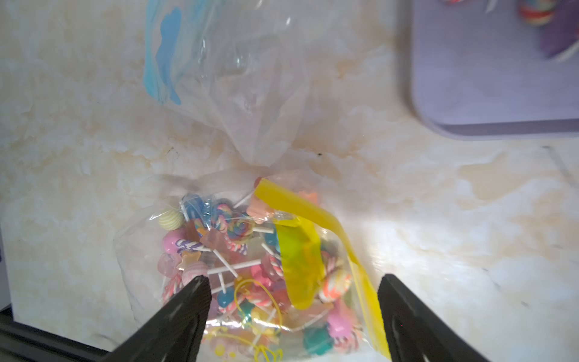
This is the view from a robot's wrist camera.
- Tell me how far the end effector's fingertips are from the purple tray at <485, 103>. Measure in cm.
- 15.9 centimeters from the fingertips.
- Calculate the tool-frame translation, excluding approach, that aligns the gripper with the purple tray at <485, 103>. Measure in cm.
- Go 12.4 centimeters to the right and 6.8 centimeters up.
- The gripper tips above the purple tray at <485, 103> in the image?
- No.
